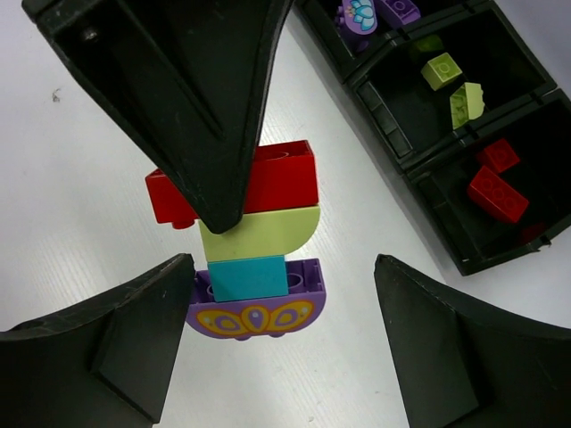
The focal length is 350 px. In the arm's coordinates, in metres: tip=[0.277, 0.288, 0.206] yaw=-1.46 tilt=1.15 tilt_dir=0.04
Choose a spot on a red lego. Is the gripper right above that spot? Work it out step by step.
Red lego: at (491, 192)
Where the gripper would land: (282, 261)
Gap right in the image ~ 0.250 m
Gap up in the image ~ 0.106 m
Image right, in the arm's axes = (cos(yaw), sin(yaw)) = (cos(-1.46), sin(-1.46)) = (0.111, -0.994)
Image up, in the arm's axes = (-sin(yaw), cos(yaw)) = (0.994, 0.111)
Move = gap right * image right + gap up * image up = 0.250 * (0.111, -0.994) + 0.106 * (0.994, 0.111) = (0.133, -0.237) m
New position = tip + move = (0.277, 0.288) + (0.133, -0.237) = (0.410, 0.051) m
Length of the move = sqrt(0.133**2 + (-0.237)**2) = 0.272 m
Lined up (within 0.02 m)? 0.272 >= 0.02, so no
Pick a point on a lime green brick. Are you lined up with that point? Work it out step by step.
Lime green brick: at (441, 70)
Where the gripper would land: (282, 261)
Gap right in the image ~ 0.210 m
Gap up in the image ~ 0.254 m
Image right, in the arm's axes = (cos(yaw), sin(yaw)) = (cos(-1.46), sin(-1.46)) = (0.111, -0.994)
Image up, in the arm's axes = (-sin(yaw), cos(yaw)) = (0.994, 0.111)
Move = gap right * image right + gap up * image up = 0.210 * (0.111, -0.994) + 0.254 * (0.994, 0.111) = (0.276, -0.181) m
New position = tip + move = (0.277, 0.288) + (0.276, -0.181) = (0.553, 0.107) m
Length of the move = sqrt(0.276**2 + (-0.181)**2) = 0.330 m
Lined up (within 0.02 m)? 0.330 >= 0.02, so no
